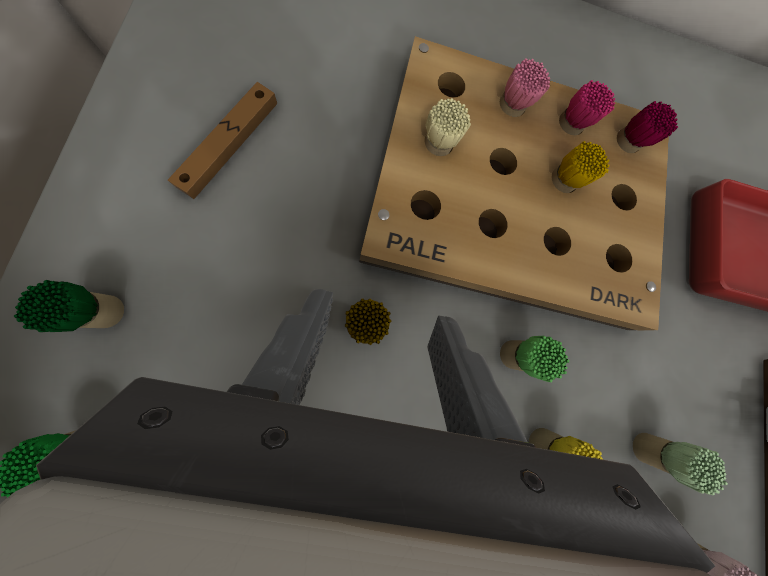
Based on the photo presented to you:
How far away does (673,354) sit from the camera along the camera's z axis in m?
0.25

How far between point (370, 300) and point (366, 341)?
0.03 meters

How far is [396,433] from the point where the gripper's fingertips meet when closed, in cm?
9.2

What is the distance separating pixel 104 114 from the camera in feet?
0.72

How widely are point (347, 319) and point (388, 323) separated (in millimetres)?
25

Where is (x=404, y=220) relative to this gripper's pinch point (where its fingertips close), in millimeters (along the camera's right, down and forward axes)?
(16, -64, 58)

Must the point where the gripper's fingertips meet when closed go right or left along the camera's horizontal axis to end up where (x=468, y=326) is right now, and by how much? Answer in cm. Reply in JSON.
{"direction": "right", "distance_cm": 6.6}

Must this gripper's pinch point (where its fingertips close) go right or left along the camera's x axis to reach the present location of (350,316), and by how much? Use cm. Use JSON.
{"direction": "left", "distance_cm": 1.9}

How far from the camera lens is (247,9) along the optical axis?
0.809ft

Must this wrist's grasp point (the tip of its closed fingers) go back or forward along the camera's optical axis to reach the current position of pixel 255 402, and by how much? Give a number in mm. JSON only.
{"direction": "back", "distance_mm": 92}

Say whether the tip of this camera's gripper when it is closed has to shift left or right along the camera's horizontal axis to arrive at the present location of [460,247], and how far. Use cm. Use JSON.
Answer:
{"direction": "right", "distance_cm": 5.6}

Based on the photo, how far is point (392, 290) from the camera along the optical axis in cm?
22.6

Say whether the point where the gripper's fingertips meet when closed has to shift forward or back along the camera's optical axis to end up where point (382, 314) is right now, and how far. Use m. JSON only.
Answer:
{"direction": "forward", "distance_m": 0.027}

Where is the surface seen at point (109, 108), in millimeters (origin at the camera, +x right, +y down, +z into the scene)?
(-203, -133, 219)

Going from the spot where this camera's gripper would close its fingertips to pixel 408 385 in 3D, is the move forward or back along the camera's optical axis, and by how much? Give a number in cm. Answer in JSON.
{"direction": "forward", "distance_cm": 6.4}

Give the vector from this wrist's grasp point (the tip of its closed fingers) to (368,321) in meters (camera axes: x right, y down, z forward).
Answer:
(-0.008, 0.003, 0.024)

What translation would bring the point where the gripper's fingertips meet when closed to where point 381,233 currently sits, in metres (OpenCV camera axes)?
(-0.001, -0.055, 0.055)

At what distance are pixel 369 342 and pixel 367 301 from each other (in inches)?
0.97

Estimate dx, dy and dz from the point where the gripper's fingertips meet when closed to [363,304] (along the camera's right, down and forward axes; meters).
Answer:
(-0.011, -0.007, 0.026)

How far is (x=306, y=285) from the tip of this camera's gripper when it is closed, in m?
0.09
